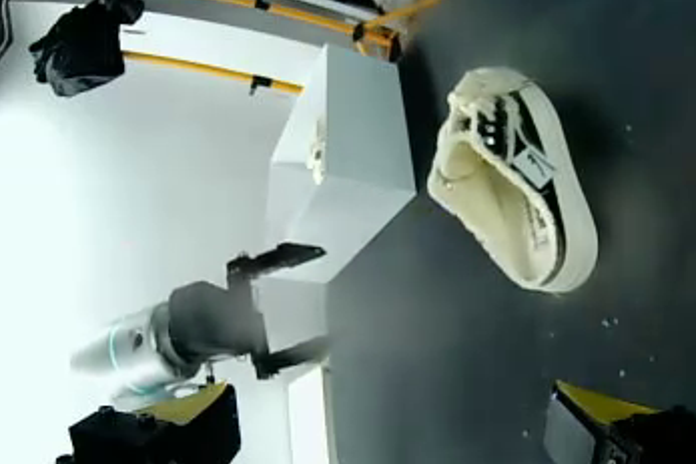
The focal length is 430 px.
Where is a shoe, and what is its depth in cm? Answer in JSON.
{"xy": [534, 244], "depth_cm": 35.7}
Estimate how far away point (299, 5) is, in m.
2.207
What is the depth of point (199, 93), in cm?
189.2
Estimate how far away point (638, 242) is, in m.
0.291
